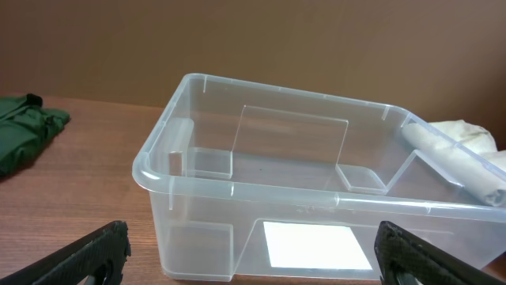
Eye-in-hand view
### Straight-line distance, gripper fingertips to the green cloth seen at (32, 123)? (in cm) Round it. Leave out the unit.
44

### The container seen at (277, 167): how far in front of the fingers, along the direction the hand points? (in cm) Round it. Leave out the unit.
32

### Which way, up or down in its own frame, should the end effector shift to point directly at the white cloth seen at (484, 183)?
down

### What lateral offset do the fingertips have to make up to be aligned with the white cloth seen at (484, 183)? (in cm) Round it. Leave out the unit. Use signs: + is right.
+27

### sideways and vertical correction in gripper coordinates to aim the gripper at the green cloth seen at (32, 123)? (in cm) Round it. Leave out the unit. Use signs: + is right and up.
-33, -7

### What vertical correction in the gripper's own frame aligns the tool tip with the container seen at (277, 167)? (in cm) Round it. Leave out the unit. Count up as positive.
-16

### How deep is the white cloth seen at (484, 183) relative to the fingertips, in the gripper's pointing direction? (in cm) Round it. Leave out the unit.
17

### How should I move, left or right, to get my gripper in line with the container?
right

